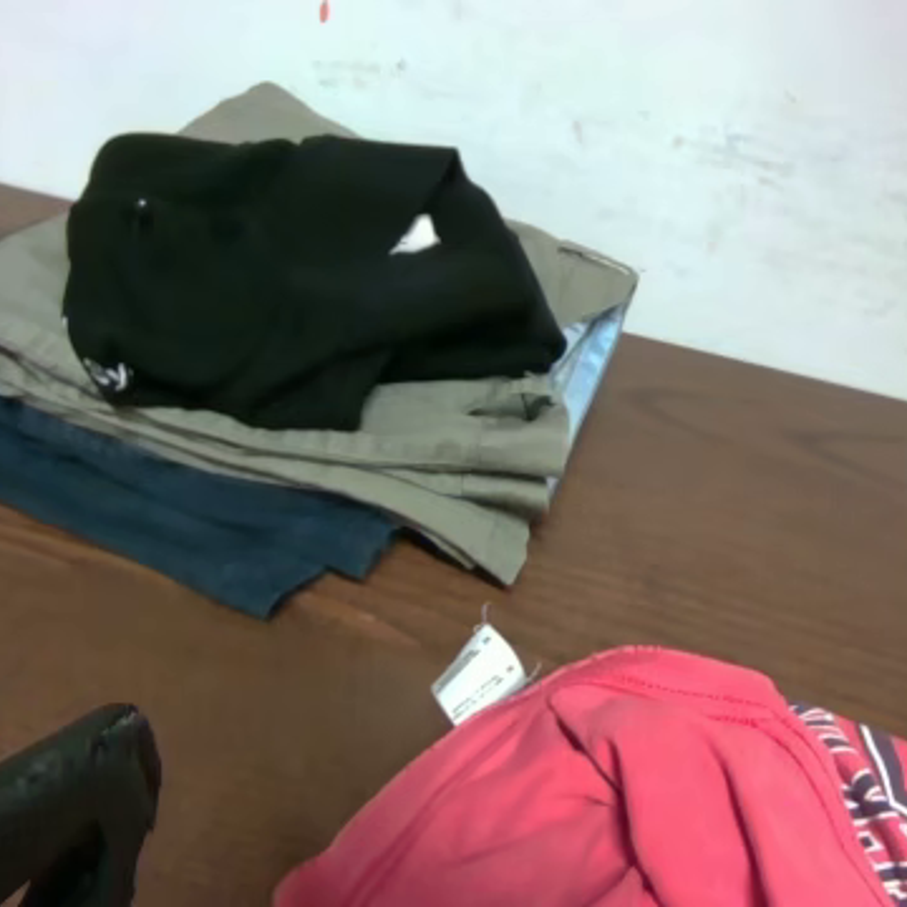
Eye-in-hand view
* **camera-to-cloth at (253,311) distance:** 329 mm
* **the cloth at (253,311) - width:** 198 mm
